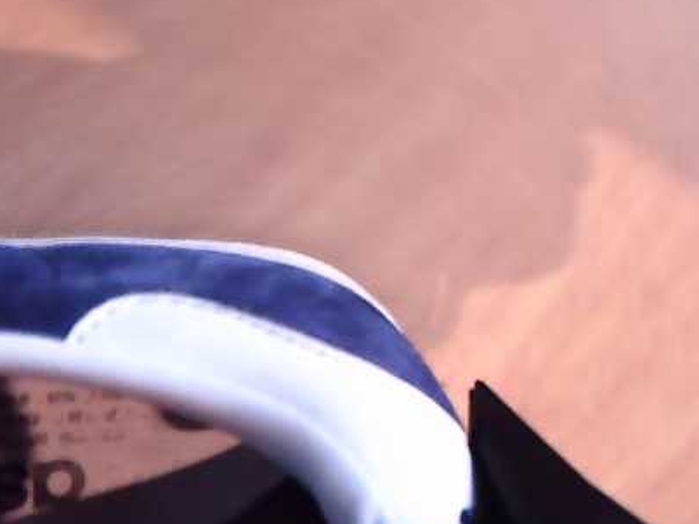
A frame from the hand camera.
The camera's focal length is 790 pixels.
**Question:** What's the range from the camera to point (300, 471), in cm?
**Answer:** 8.7

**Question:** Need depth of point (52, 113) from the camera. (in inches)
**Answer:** 6.4

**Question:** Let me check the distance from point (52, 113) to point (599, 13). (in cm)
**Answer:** 11.9

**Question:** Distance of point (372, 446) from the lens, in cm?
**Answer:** 8.6

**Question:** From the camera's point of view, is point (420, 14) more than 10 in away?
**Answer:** No

